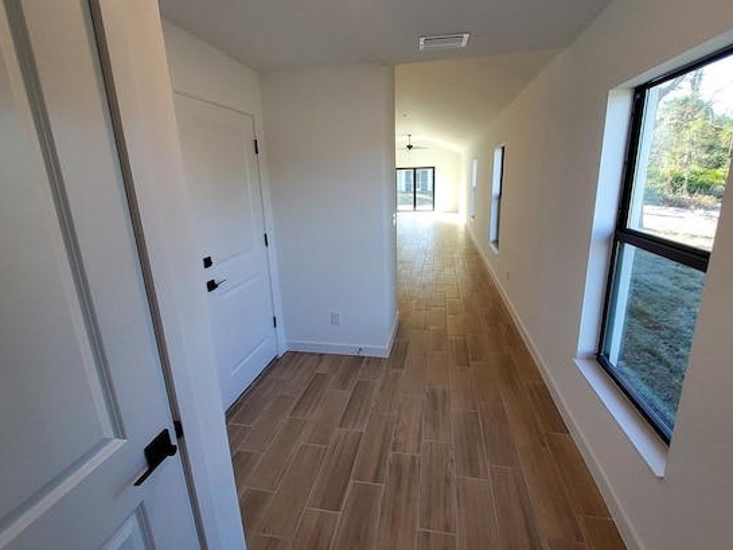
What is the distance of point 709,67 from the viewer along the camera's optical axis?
122 centimetres

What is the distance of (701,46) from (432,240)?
7.09 m

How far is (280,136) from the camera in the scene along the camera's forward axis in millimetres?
2739

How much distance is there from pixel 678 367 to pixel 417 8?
6.57 ft

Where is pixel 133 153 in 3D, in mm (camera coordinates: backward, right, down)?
(-791, -535, -279)

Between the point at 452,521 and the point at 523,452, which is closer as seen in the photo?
the point at 452,521

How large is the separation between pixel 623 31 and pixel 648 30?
225 mm

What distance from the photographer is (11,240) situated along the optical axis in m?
0.57

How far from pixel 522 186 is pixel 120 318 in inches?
141

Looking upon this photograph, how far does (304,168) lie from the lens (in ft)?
9.08

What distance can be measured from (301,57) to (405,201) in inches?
489

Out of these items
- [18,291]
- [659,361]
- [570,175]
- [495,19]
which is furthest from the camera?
[570,175]

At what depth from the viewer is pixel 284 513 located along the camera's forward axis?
1702 millimetres

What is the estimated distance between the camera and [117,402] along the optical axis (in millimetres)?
764

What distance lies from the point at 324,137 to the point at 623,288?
7.27 ft

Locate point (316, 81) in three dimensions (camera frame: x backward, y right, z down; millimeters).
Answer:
(-2571, -375, -1461)

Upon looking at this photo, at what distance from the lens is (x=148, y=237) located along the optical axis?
2.72ft

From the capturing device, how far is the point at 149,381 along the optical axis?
849mm

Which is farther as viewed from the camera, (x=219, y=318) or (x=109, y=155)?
(x=219, y=318)

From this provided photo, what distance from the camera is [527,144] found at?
3.32 metres

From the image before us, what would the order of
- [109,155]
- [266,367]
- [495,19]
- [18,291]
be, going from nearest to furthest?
[18,291], [109,155], [495,19], [266,367]

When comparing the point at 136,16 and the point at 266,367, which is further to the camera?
the point at 266,367

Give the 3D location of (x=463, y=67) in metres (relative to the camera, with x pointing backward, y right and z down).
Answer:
(-3.10, 0.88, -1.89)
